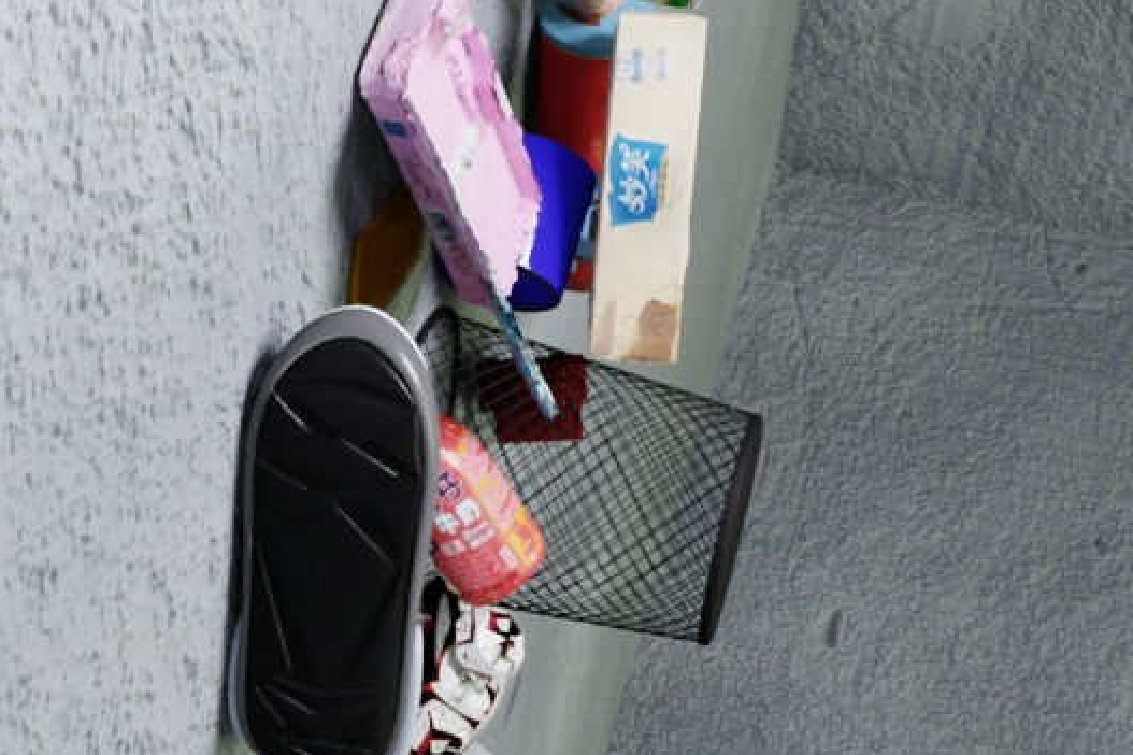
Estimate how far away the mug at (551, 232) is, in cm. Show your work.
Edges: (554, 139), (535, 312)
True span across the view ≈ 10.5 cm
Span in pixels = √((554 - 535)² + (312 - 139)²) = 174 px
Focal length ≈ 1970 px
Depth = focal length × true span / span in pixels = 1970 × 10.5 / 174 = 118.9 cm
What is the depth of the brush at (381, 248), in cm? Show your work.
Edges: (403, 187), (358, 305)
True span across the view ≈ 6.8 cm
Span in pixels = √((403 - 358)² + (305 - 187)²) = 126 px
Depth = focal length × true span / span in pixels = 1970 × 6.8 / 126 = 106.3 cm
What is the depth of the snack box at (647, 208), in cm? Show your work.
Edges: (660, 10), (634, 363)
True span across the view ≈ 21.9 cm
Span in pixels = √((660 - 634)² + (363 - 10)²) = 354 px
Depth = focal length × true span / span in pixels = 1970 × 21.9 / 354 = 121.9 cm
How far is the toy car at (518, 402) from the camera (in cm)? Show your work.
Edges: (476, 396), (587, 396)
True span across the view ≈ 7.9 cm
Span in pixels = 587 - 476 = 111 px
Depth = focal length × true span / span in pixels = 1970 × 7.9 / 111 = 140.2 cm
